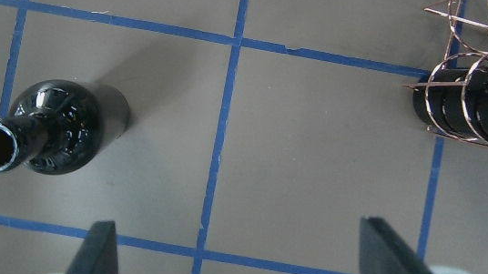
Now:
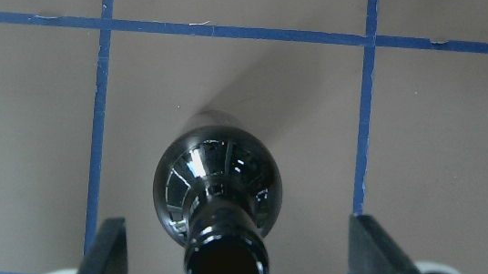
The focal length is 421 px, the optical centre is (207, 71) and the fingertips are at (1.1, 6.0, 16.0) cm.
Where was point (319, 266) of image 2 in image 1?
[175, 219]
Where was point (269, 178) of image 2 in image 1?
[94, 124]
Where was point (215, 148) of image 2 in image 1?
[58, 95]
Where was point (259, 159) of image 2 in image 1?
[88, 110]
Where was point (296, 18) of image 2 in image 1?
[179, 17]
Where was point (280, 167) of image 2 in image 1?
[153, 135]
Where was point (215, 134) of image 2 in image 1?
[64, 86]
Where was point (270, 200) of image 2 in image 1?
[92, 138]
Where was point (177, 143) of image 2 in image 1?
[33, 86]
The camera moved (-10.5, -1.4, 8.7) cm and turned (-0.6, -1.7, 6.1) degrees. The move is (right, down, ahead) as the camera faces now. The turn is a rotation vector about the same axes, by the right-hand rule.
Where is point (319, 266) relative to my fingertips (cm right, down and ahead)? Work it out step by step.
Match in image 1: (175, 219)
Lens distortion: small
Without the rotation = (175, 219) rotated by (0.6, 1.7, -6.1) degrees = (203, 216)
Shift in x = 203 - 319 = -116 px
Pixels from centre = 203 - 207 = -4 px
Depth = (focal length · move right - pixels from centre · move ahead) / shift = (421 · (-10.5) - (-4) · 8.7) / (-116) = (-4420.5 - (-34.8)) / (-116) = -4385.7 / (-116) = 37.8 cm
Right of the camera = (x - centre x) · depth / focal length = (319 - 207) · 37.8 / 421 = 10.1 cm
Down from the camera = (y - centre y) · depth / focal length = (266 - 71) · 37.8 / 421 = 17.5 cm
From the fingertips = (right, down, depth) - fingertips = (10.1, 17.5, 37.8) - (1.1, 6.0, 16.0) = (9.0, 11.5, 21.8) cm
Between the fingers? no
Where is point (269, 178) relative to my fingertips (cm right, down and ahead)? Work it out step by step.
Match in image 1: (94, 124)
Lens distortion: small
Without the rotation = (94, 124) rotated by (0.6, 1.7, -6.1) degrees = (113, 130)
Shift in x = 113 - 269 = -156 px
Pixels from centre = 113 - 207 = -94 px
Depth = (focal length · move right - pixels from centre · move ahead) / shift = (421 · (-10.5) - (-94) · 8.7) / (-156) = (-4420.5 - (-817.8)) / (-156) = -3602.7 / (-156) = 23.1 cm
Right of the camera = (x - centre x) · depth / focal length = (269 - 207) · 23.1 / 421 = 3.4 cm
Down from the camera = (y - centre y) · depth / focal length = (178 - 71) · 23.1 / 421 = 5.9 cm
From the fingertips = (right, down, depth) - fingertips = (3.4, 5.9, 23.1) - (1.1, 6.0, 16.0) = (2.3, -0.1, 7.1) cm
Between the fingers? no
